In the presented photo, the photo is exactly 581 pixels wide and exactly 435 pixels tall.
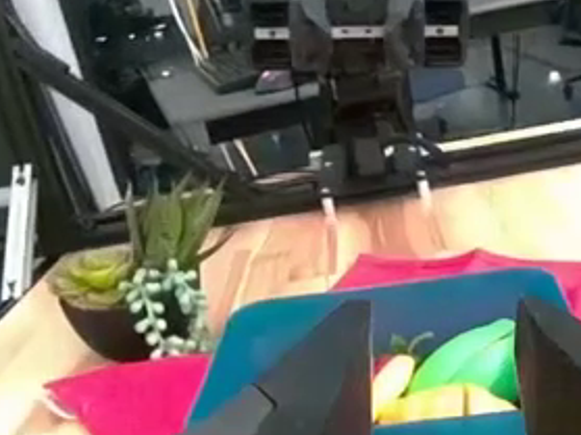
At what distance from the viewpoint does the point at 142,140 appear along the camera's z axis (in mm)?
763

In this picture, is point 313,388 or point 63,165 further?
point 63,165

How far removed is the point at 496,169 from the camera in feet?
2.443

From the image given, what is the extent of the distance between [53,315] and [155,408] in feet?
0.797

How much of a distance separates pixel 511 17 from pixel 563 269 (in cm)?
91.6

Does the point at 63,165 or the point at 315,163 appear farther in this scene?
the point at 315,163

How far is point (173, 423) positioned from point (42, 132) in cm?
45.0

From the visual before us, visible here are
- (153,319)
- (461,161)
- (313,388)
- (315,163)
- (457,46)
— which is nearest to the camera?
(313,388)

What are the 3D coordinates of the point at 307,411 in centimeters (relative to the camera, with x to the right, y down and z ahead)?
(0.2, 2.0, 6.9)

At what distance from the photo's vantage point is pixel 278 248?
2.226 feet

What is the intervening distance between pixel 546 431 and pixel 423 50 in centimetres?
50.4

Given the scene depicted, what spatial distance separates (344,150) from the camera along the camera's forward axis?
0.777 meters

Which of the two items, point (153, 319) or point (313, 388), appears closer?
point (313, 388)

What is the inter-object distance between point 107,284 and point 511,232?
342mm

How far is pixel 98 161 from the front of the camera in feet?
12.114

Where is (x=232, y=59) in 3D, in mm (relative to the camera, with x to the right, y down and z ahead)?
(-121, -348, 1510)

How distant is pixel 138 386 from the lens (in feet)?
1.511

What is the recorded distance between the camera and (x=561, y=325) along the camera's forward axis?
0.087 m

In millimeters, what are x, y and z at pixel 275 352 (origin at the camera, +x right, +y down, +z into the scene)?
(-7, 80, 406)

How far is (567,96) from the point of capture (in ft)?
11.267

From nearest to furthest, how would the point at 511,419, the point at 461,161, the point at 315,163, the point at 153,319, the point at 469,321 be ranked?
1. the point at 511,419
2. the point at 469,321
3. the point at 153,319
4. the point at 461,161
5. the point at 315,163

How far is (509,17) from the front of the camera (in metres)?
1.269

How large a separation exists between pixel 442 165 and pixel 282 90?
1.573 ft
